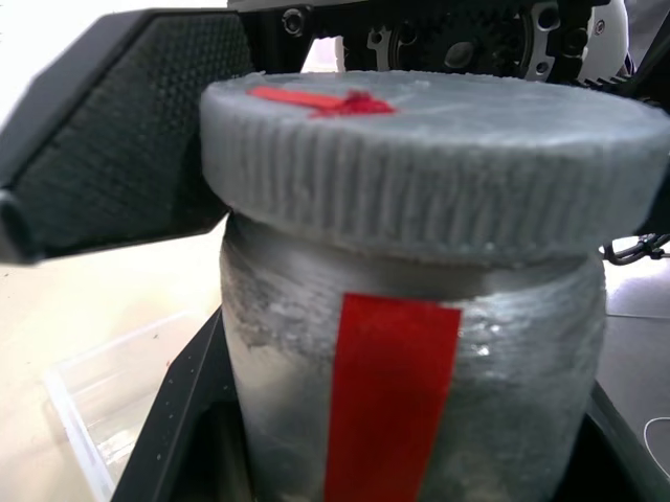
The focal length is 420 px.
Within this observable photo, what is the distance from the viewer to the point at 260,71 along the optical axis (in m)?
0.079

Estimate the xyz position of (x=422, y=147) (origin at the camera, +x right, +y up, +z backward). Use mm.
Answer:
(10, 12, -47)

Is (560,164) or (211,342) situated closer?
(560,164)

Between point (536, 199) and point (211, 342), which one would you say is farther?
point (211, 342)

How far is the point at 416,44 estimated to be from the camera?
102 millimetres

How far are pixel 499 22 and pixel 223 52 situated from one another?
0.072 meters

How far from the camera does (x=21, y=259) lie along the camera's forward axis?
0.047m

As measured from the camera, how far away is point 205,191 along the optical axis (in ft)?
0.202

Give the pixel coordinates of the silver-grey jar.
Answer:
(419, 396)

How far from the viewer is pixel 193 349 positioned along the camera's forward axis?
7.0 centimetres

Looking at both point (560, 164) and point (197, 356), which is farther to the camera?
point (197, 356)

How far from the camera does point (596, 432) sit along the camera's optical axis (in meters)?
0.060

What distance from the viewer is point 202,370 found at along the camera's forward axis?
0.066 m

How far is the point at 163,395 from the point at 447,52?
100mm

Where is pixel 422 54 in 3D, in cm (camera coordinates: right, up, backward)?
(2.2, 5.0, -10.4)

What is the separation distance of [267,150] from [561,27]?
0.300 ft

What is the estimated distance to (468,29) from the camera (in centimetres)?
9.9
